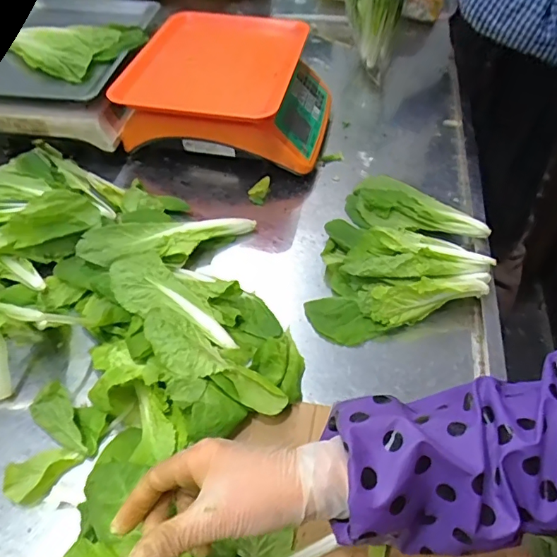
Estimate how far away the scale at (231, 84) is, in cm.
73.2
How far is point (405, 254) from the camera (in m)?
0.60
